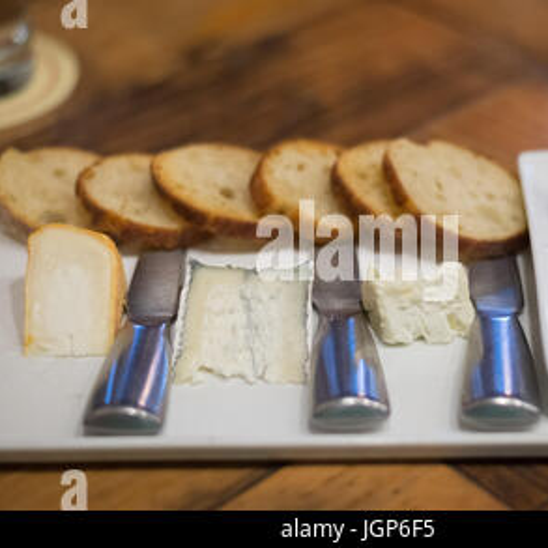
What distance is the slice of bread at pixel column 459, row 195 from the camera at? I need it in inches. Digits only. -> 22.8
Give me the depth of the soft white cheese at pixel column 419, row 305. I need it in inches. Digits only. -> 20.0
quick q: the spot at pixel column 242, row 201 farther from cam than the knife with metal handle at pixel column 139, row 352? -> yep
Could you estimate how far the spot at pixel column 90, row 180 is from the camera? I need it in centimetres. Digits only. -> 57.2
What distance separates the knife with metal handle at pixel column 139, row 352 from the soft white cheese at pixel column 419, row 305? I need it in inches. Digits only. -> 4.7
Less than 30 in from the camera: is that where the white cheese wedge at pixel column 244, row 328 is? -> yep
